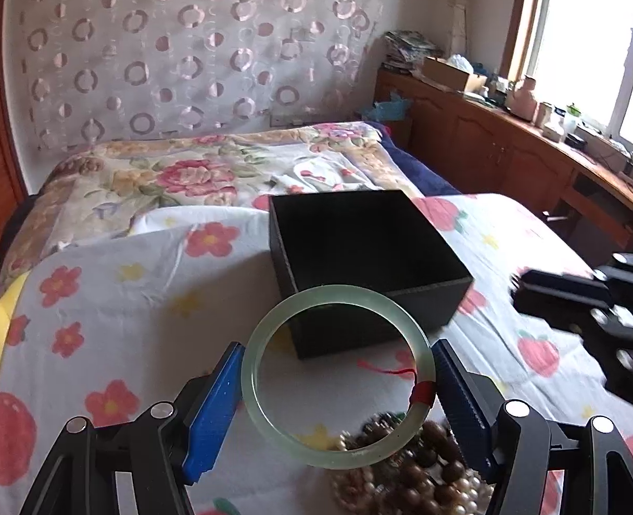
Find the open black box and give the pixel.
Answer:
(392, 284)

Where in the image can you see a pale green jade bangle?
[257, 352]

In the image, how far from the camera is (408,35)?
180.9 cm

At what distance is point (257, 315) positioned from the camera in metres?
0.245

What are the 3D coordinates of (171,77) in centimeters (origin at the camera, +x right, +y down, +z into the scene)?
(-86.9, -104.4, 152.4)

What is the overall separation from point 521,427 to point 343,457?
5.9 centimetres

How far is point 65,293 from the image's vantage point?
23.5 centimetres

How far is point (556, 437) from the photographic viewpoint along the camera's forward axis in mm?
56

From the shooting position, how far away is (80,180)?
84.5cm

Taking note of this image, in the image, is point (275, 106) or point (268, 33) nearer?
point (268, 33)

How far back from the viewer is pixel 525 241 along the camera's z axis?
36.1 cm

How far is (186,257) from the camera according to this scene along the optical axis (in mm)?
286

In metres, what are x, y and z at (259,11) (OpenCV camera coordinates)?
(-0.365, -1.437, 1.456)

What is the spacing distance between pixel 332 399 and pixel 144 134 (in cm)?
201.5

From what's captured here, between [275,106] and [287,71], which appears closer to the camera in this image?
[287,71]

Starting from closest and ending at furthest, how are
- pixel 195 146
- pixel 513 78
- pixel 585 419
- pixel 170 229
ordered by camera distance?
1. pixel 585 419
2. pixel 170 229
3. pixel 195 146
4. pixel 513 78

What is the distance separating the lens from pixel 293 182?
3.178ft

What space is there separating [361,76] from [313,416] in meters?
2.243
